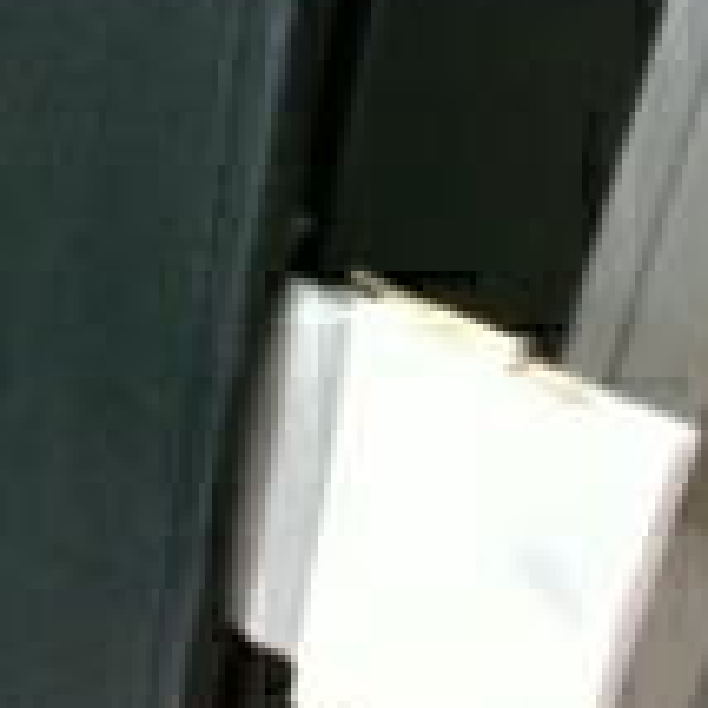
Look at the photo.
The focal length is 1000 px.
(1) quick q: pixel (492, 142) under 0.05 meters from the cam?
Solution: no
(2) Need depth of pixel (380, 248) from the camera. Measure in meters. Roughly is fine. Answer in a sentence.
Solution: The distance from the camera to pixel (380, 248) is 0.10 meters.
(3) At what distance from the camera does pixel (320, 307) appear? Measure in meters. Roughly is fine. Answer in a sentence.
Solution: The distance between the lens and pixel (320, 307) is 0.09 meters.
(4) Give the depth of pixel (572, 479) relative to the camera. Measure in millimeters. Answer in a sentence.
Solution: Pixel (572, 479) appears at a camera distance of 75 millimeters.
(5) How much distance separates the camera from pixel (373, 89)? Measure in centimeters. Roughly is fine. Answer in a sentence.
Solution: Relative to the camera, pixel (373, 89) sits at a depth of 9 centimeters.
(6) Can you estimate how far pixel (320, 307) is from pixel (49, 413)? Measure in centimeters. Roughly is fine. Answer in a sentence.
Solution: A string stretched from pixel (49, 413) to pixel (320, 307) would measure 5 centimeters.
